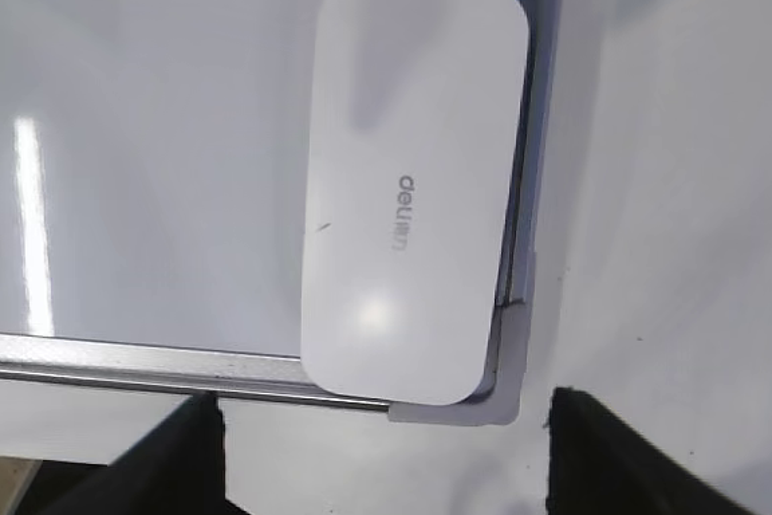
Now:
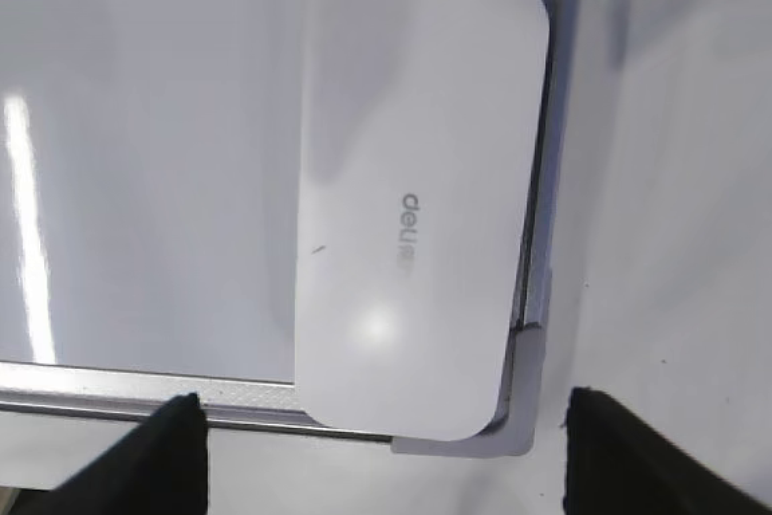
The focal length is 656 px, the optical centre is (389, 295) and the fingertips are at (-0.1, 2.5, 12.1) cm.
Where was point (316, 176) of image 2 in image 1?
[323, 159]
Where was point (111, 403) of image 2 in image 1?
[131, 374]
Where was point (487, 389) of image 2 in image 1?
[474, 355]
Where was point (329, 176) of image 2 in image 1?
[333, 159]
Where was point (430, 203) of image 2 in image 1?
[424, 183]
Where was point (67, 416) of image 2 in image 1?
[89, 386]
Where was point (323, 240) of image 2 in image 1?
[328, 218]
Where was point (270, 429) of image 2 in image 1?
[276, 399]
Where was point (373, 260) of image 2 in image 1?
[372, 237]
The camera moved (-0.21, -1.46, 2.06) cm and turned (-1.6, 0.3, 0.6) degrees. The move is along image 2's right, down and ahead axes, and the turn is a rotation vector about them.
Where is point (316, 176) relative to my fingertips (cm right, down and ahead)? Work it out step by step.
Same point in image 1: (323, 159)
Lens distortion: small
Without the rotation = (323, 159) rotated by (1.6, -0.3, -0.6) degrees = (318, 140)
Parallax in y = 140 - 176 = -36 px
Pixels from centre = 140 - 295 = -155 px
Depth = (focal length * move down - pixels from centre * move ahead) / parallax = (656 * (-1.46) - (-155) * 2.06) / (-36) = (-957.76 - (-319.3)) / (-36) = -638.46 / (-36) = 17.7 cm
Right of the camera = (x - centre x) * depth / focal length = (316 - 389) * 17.7 / 656 = -2.0 cm
Down from the camera = (y - centre y) * depth / focal length = (176 - 295) * 17.7 / 656 = -3.2 cm
Offset = (right, down, depth) - fingertips = (-2.0, -3.2, 17.7) - (-0.1, 2.5, 12.1) = (-1.9, -5.7, 5.6) cm
Is that point where the fingertips would close? no
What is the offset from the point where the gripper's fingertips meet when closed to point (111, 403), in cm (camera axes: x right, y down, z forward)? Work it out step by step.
Same point in image 1: (131, 374)
Lens distortion: small
Without the rotation = (131, 374) rotated by (1.6, -0.3, -0.6) degrees = (129, 358)
Parallax in y = 358 - 403 = -45 px
Pixels from centre = 358 - 295 = 63 px
Depth = (focal length * move down - pixels from centre * move ahead) / parallax = (656 * (-1.46) - 63 * 2.06) / (-45) = (-957.76 - 129.78) / (-45) = -1087.54 / (-45) = 24.2 cm
Right of the camera ~ -10.1 cm
Down from the camera ~ 3.9 cm
Offset = (right, down, depth) - fingertips = (-10.1, 3.9, 24.2) - (-0.1, 2.5, 12.1) = (-10.0, 1.4, 12.1) cm
Is that point where the fingertips would close? no
